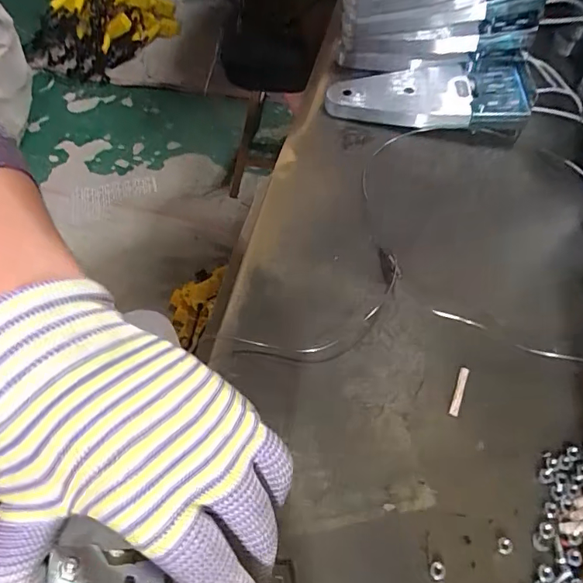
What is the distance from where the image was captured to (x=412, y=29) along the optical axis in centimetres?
43.0

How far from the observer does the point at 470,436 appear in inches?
10.33

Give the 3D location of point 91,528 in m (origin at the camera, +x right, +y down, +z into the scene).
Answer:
(-0.082, 0.098, 0.180)

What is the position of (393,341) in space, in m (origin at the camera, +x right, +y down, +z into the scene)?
(0.060, 0.031, 0.284)

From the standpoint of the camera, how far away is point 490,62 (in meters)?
0.430

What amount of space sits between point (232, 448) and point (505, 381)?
0.584 ft

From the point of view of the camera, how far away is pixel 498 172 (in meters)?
0.394

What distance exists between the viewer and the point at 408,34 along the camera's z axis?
433mm

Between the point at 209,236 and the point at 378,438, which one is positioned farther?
the point at 209,236

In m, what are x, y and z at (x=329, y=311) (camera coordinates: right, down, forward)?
(0.023, 0.013, 0.299)

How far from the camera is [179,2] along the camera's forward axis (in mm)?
1696

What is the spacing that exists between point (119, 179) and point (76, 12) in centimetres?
71.8

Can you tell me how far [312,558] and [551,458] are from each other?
138mm

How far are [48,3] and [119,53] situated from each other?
28.9 cm

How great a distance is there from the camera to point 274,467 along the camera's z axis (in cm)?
18.8

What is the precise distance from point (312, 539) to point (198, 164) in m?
1.422

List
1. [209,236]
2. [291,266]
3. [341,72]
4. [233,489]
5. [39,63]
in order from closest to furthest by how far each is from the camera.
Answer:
[233,489] < [291,266] < [341,72] < [209,236] < [39,63]

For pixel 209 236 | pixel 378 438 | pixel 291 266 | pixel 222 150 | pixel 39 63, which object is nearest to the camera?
pixel 378 438

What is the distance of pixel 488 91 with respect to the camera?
1.354ft

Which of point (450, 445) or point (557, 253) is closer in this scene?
point (450, 445)

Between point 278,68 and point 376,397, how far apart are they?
3.434 ft

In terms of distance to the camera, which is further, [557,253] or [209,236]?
[209,236]

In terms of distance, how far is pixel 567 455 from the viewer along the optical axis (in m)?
0.256
